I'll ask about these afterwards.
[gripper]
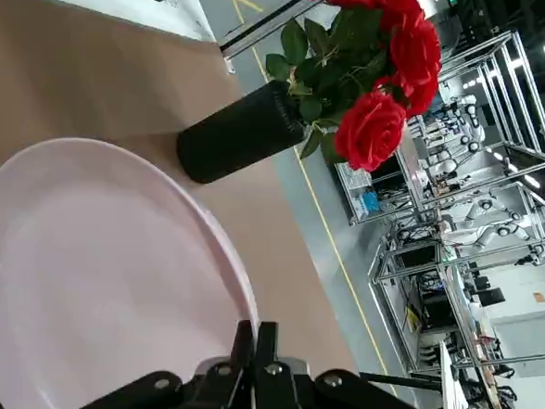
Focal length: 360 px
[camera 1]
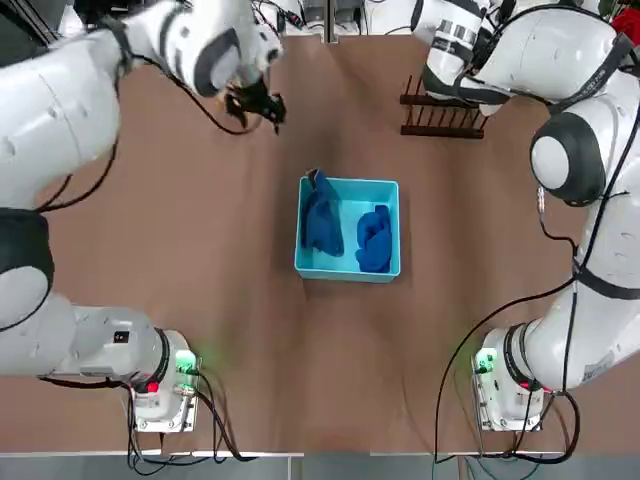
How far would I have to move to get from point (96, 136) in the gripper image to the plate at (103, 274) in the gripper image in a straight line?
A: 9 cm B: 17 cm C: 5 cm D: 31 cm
D

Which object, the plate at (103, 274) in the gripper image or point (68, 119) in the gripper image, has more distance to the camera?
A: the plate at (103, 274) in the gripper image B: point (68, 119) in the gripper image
B

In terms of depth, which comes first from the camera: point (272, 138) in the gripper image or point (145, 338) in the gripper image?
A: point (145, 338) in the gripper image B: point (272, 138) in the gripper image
A

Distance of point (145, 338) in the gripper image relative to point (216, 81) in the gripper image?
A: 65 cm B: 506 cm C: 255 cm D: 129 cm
A

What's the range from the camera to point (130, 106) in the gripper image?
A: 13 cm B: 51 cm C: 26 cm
B

